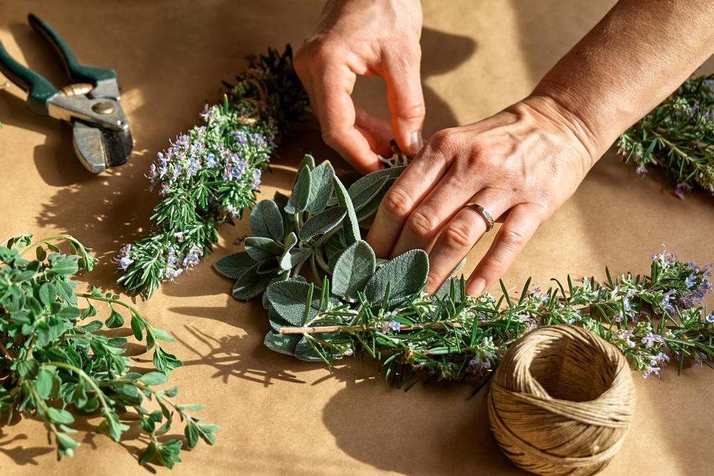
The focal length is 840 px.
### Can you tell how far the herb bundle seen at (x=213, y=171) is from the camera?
I'd estimate 58.3 cm.

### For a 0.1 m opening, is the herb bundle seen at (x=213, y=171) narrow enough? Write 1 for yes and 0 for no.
1

